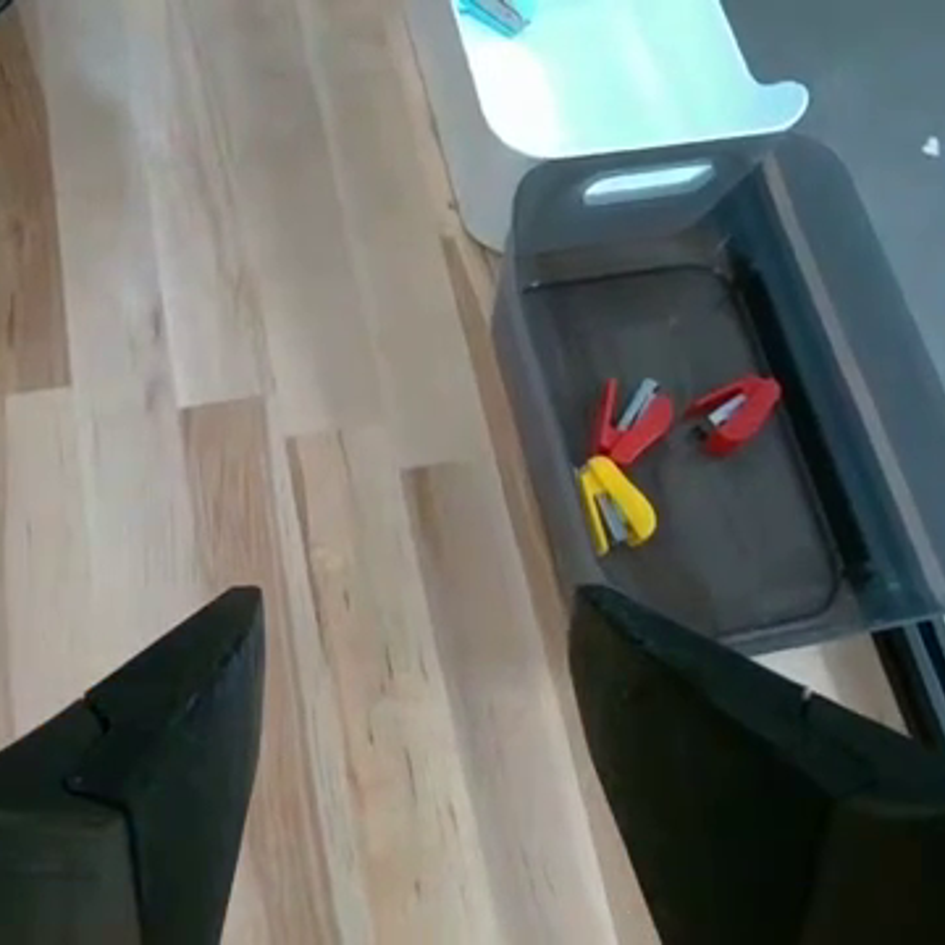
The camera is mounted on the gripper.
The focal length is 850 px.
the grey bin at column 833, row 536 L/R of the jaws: right
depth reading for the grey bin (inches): 14
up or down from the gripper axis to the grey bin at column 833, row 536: down
